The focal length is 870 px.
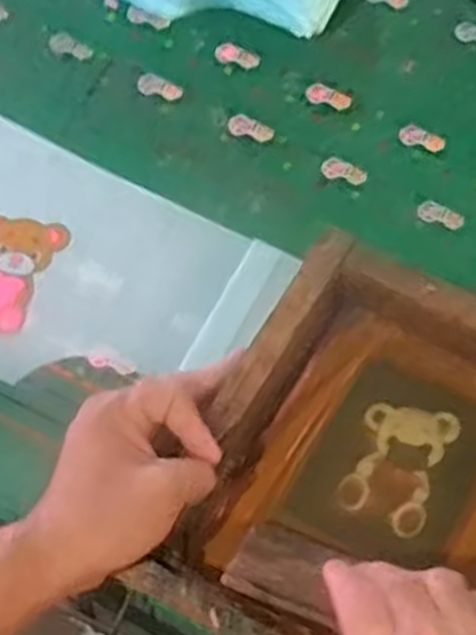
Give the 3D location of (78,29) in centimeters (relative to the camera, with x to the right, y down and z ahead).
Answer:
(-12.1, -21.8, 70.8)

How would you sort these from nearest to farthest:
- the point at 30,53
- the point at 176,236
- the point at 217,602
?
the point at 217,602 < the point at 176,236 < the point at 30,53

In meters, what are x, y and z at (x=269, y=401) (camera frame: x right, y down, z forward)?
(0.021, 0.055, 0.563)

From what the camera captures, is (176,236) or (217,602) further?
(176,236)

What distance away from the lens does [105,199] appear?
650mm

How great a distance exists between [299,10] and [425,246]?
0.646ft

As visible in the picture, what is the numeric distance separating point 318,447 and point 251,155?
22.7cm

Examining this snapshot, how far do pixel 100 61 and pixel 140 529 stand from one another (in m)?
0.381

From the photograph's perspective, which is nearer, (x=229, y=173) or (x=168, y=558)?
(x=168, y=558)

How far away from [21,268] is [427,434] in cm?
30.5

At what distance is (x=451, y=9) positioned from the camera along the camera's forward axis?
2.270ft

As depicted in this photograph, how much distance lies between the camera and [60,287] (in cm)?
62.2

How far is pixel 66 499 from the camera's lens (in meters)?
0.473

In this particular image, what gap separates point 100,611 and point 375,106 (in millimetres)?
411

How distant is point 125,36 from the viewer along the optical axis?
70.2 cm

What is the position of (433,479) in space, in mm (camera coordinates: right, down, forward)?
(128, 107, 556)

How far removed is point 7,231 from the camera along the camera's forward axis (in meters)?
0.637

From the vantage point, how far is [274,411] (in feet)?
1.886

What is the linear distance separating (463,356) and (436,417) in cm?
4.5

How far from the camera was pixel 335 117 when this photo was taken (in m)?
0.663

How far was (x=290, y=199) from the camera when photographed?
64.1 centimetres

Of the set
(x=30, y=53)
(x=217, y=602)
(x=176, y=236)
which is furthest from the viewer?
(x=30, y=53)
